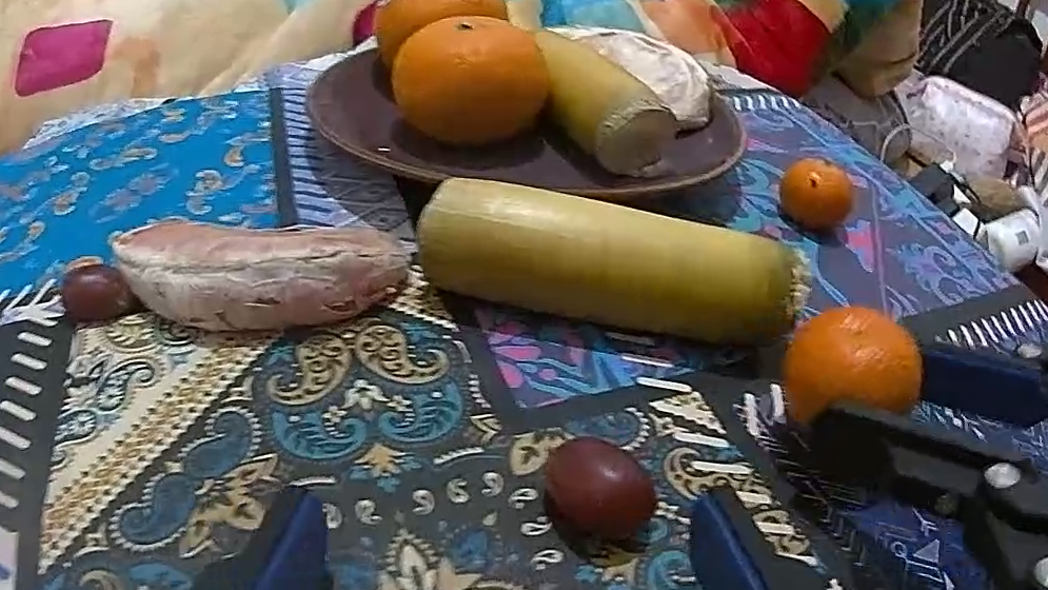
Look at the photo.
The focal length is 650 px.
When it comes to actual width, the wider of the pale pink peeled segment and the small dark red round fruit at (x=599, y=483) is the pale pink peeled segment.
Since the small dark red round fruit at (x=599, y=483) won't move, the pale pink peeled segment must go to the right in the image to meet it.
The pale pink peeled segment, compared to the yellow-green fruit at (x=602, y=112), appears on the left side in the image.
